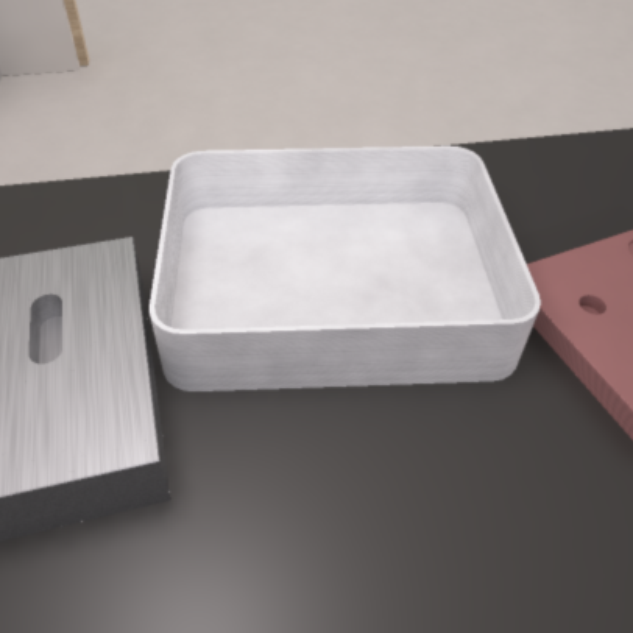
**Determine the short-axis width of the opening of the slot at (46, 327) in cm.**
1.8

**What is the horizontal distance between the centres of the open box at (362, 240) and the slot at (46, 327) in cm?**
18.8

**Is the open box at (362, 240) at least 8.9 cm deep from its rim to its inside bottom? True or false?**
False

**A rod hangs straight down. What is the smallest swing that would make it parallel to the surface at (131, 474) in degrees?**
1

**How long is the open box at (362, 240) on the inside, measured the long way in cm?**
22.2

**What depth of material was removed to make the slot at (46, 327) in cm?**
2.1

